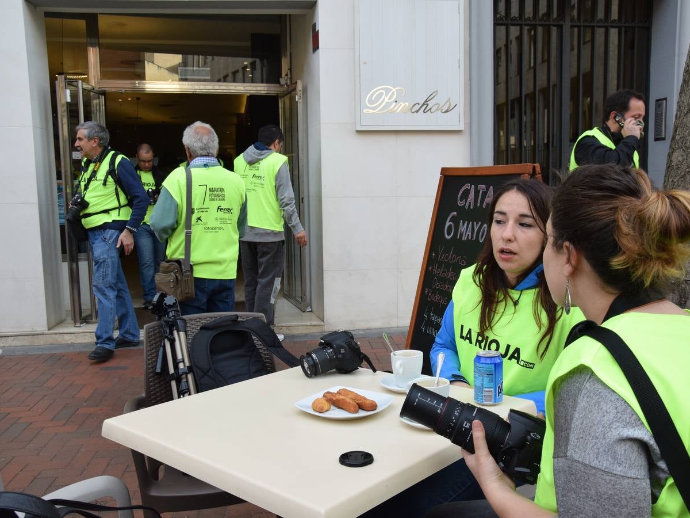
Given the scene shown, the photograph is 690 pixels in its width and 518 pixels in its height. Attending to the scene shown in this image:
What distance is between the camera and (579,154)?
14.7 ft

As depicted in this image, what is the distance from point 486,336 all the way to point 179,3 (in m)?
5.28

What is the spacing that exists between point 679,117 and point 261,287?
3.64 metres

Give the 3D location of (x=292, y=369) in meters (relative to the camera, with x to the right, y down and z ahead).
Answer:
(-0.21, 0.44, 2.57)

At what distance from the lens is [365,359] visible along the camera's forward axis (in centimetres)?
253

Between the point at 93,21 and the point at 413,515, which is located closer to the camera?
the point at 413,515

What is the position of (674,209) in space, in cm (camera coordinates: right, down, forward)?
(70, -11, 136)

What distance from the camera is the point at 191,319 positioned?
9.83 ft

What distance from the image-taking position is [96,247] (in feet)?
18.9

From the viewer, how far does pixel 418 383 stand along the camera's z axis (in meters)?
2.14

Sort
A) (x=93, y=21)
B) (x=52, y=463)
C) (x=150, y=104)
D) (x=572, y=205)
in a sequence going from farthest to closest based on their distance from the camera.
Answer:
(x=150, y=104) > (x=93, y=21) > (x=52, y=463) > (x=572, y=205)

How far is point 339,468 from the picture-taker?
1631 mm

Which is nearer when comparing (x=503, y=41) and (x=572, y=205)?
(x=572, y=205)

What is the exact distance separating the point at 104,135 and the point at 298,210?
2.36 m

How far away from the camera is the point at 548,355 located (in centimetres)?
239

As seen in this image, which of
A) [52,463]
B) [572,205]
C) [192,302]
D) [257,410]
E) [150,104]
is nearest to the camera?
[572,205]

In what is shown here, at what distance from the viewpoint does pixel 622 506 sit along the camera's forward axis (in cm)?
116

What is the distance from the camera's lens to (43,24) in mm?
6464

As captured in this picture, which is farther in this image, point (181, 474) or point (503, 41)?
point (503, 41)

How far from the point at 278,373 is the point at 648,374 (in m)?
1.61

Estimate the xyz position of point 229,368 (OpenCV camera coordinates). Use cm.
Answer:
(-48, 46, 274)

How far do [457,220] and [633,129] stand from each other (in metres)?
1.63

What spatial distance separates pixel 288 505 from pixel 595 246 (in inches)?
35.5
